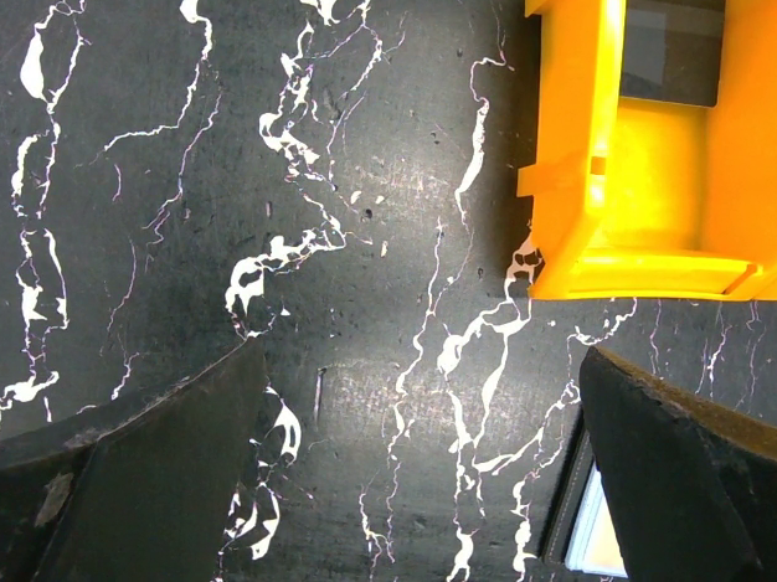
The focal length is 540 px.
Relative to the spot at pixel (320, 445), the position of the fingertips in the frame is higher.
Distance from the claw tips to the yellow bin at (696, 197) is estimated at 21.8 centimetres.
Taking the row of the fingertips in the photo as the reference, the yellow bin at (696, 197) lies above it.
